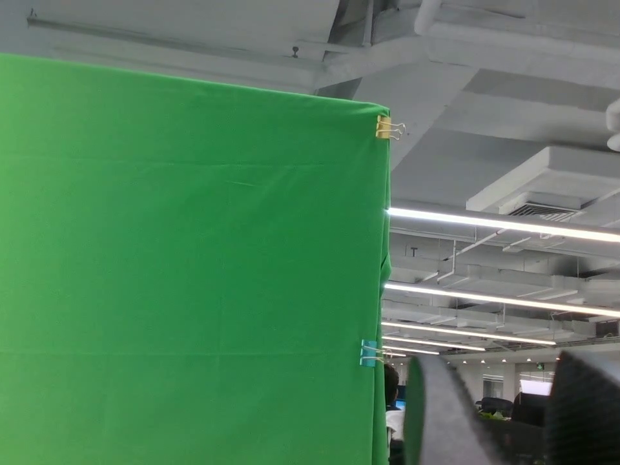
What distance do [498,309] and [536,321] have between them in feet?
1.23

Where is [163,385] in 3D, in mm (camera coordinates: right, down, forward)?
(-150, 157, 591)

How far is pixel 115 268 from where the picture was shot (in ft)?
1.98

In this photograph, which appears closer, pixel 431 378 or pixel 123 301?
pixel 431 378

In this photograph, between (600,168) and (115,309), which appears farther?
(600,168)

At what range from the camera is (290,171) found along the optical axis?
0.67 m

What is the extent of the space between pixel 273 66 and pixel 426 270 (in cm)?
281.6

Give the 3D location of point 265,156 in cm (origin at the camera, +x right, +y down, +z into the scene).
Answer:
(-5.0, -8.6, 66.5)

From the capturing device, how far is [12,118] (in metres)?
0.61

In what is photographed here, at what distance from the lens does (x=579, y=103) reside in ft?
10.16

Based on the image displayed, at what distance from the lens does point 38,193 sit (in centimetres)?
59.8

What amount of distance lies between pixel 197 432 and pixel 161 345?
0.10 meters

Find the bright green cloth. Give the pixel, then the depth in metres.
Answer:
[123,270], 0.603 metres

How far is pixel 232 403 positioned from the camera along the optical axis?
0.60m

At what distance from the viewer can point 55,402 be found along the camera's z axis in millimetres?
566

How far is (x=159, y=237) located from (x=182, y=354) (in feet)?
0.41

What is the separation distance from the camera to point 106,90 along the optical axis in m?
0.64
